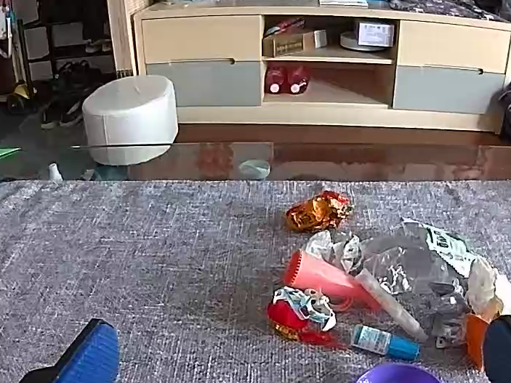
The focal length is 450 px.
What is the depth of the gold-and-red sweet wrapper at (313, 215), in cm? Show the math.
Actual span ~ 7.9 cm
Edge pixels: (287, 229), (350, 198)
Apparent span = sqrt((350 - 287)**2 + (229 - 198)**2) = 70 px
Distance from the camera = focal length * actual span / apparent span = 450 * 7.9 / 70 = 50.8 cm
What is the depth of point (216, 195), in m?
0.569
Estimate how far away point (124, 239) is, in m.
0.485
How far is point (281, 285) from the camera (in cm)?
43.2
